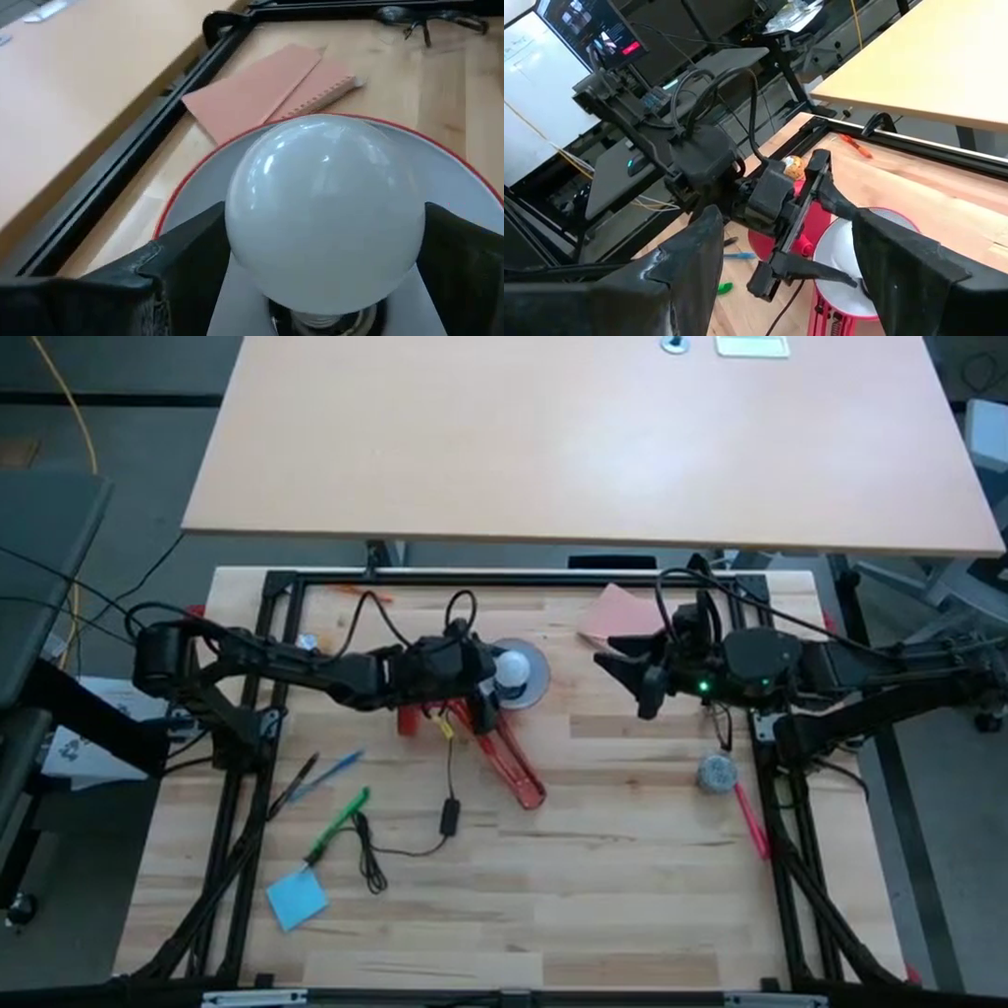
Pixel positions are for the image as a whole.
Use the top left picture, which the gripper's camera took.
In the eye-in-hand camera, the up/down gap between the gripper's aim and the white lightbulb at (324, 213) is 1.5 centimeters up.
To face the pink notebook at (271, 86) head-on, the hand should translate 3.9 centimeters left and 1.0 centimeters up.
In the pointing direction, the distance still to close between the jaws and the pink notebook at (271, 86) is 29.4 centimeters.
